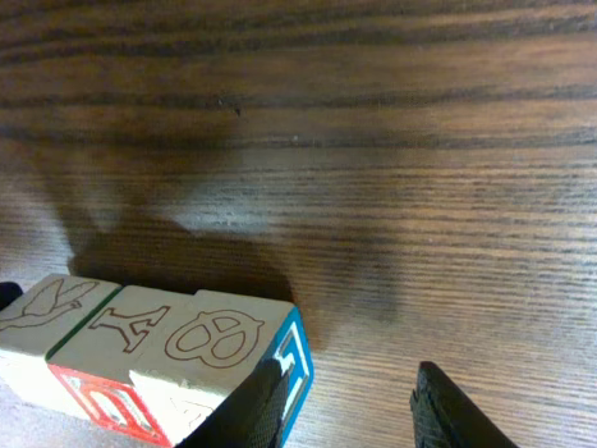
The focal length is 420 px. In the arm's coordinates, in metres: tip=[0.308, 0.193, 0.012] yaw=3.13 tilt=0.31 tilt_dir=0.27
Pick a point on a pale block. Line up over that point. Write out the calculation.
Pale block: at (26, 332)
Where the gripper would land: (368, 322)
Error right in the picture: about -0.091 m
Error up in the picture: about -0.005 m
Picture right, in the arm's axes = (cos(yaw), sin(yaw)) = (cos(3.13), sin(3.13)) = (-1.000, 0.012)
Picture up, in the arm's axes = (-sin(yaw), cos(yaw)) = (-0.012, -1.000)
Move = error right * picture right + error up * picture up = -0.091 * (-1.000, 0.012) + (-0.005) * (-0.012, -1.000) = (0.091, 0.004) m
Target = tip + move = (0.308, 0.193) + (0.091, 0.004) = (0.399, 0.197) m
Distance to move = sqrt(0.091^2 + 0.004^2) = 0.091 m
Already lined up (within 0.02 m)? 0.091 >= 0.02, so no
